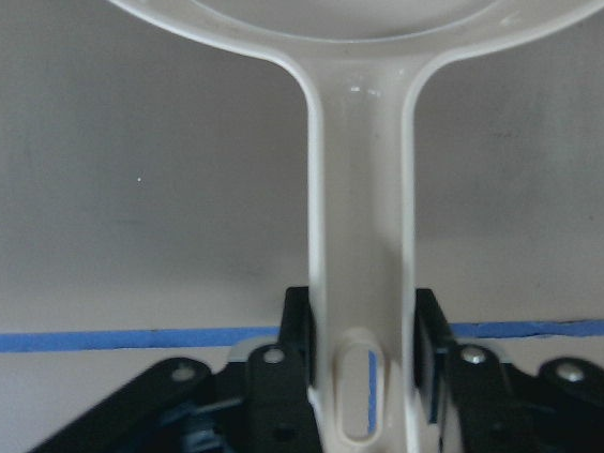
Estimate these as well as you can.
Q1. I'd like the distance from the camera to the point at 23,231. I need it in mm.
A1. about 214 mm

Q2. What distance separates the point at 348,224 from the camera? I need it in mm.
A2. about 151 mm

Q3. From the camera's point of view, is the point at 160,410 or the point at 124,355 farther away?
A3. the point at 124,355

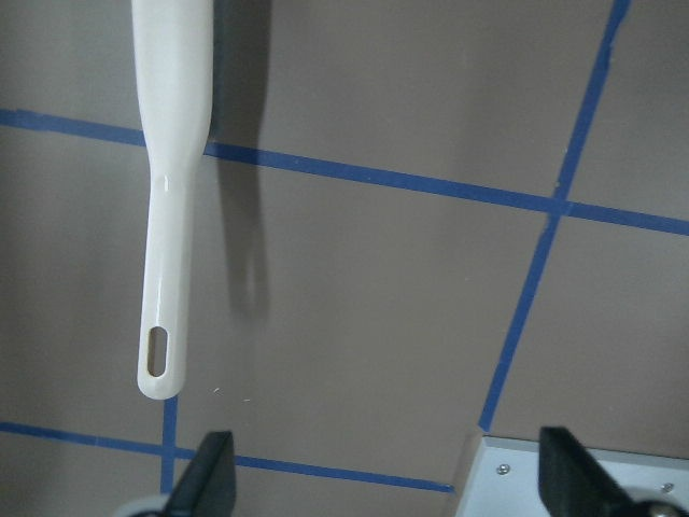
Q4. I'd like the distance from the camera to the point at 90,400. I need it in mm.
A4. about 373 mm

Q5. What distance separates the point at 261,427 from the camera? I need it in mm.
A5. about 386 mm

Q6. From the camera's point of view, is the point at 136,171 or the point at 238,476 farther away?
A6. the point at 238,476

